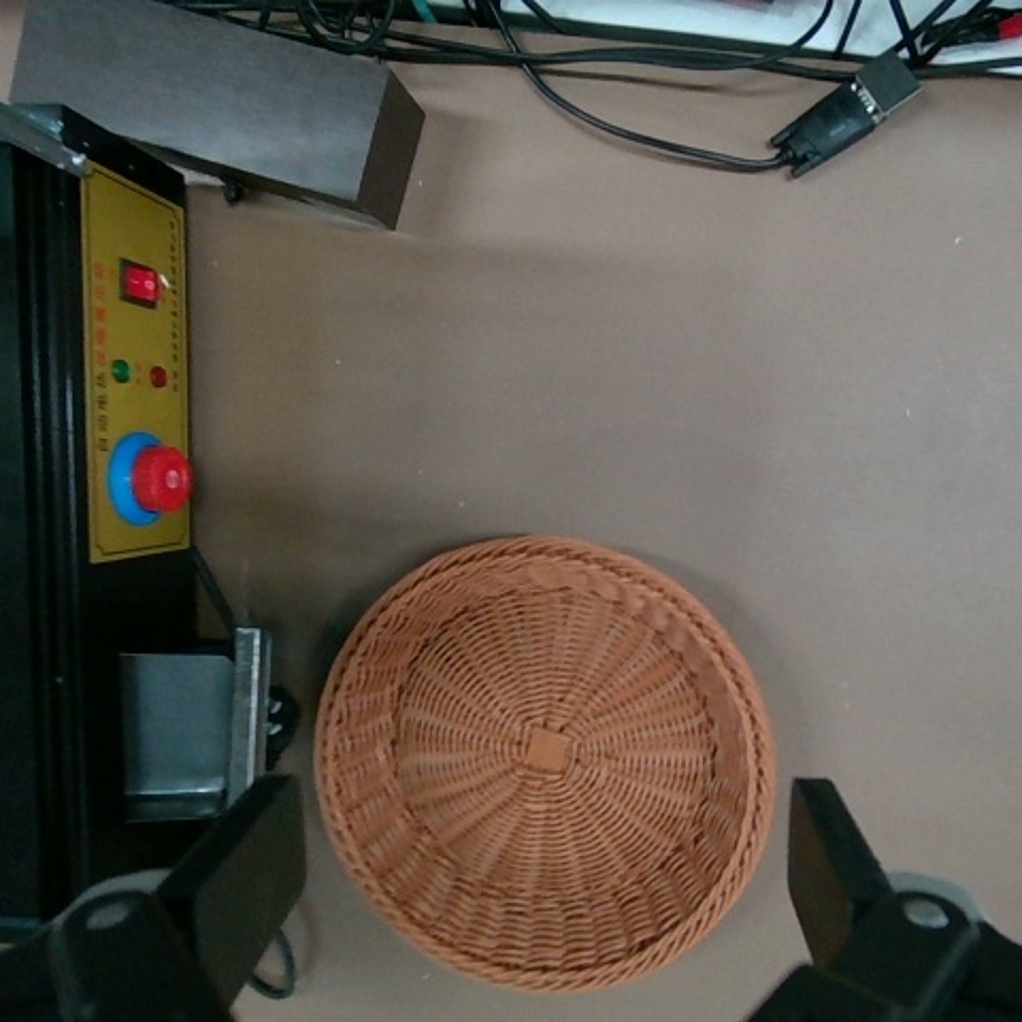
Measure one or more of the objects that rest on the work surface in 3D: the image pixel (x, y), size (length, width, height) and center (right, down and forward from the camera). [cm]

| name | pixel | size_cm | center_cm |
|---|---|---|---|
| black cable connector | [854, 109] | [8.8, 3.4, 2.0] | [20.7, -24.5, 49.5] |

